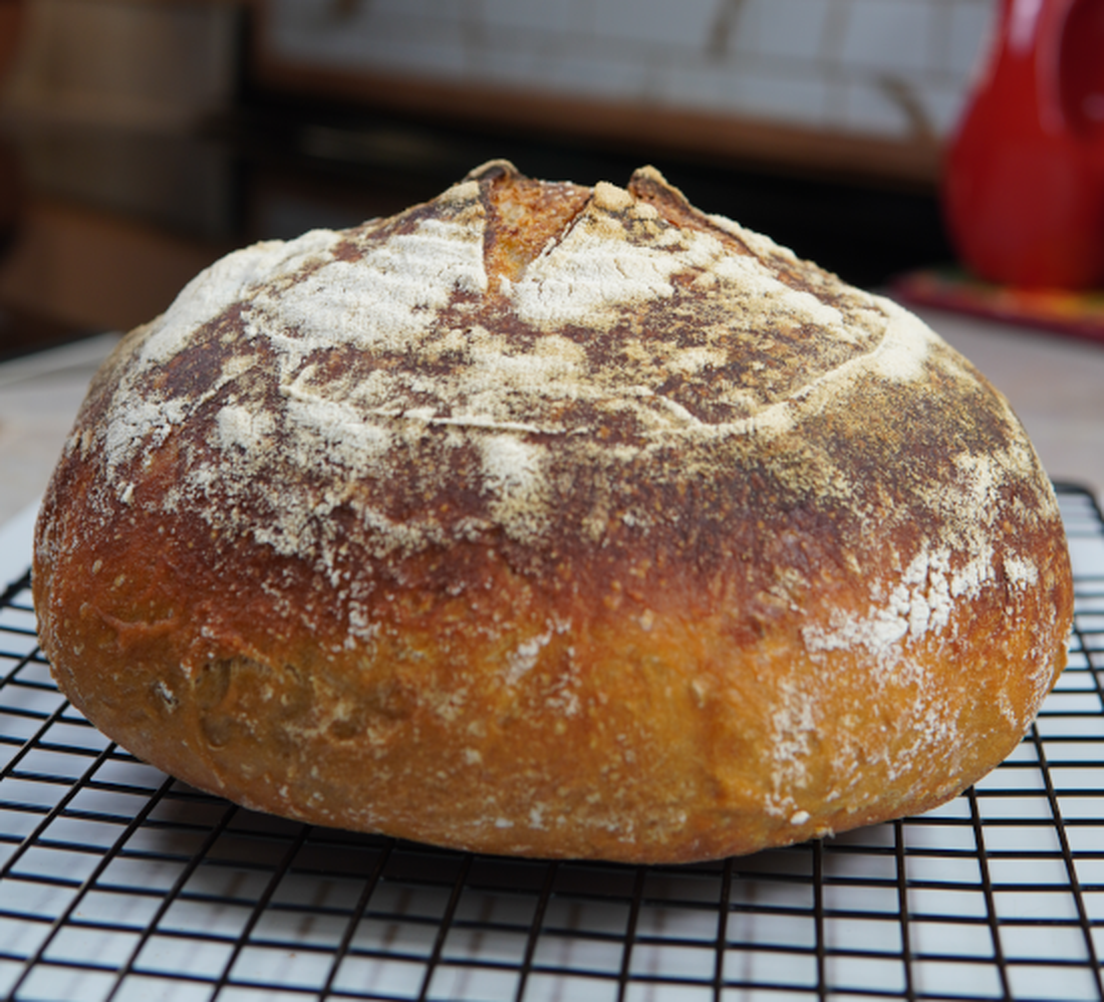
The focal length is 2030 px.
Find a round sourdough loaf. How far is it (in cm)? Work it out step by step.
Pixel: (548, 533)
Endpoints: (43, 509), (1062, 565)
Size in pixels = sqrt((1062 - 43)**2 + (565 - 509)**2) = 1021 px
True size ~ 21.5 cm
Distance = focal length * true size / size in pixels = 2030 * 21.5 / 1021 = 42.7 cm
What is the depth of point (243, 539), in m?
0.425
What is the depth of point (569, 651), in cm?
40.9
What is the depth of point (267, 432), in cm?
43.4
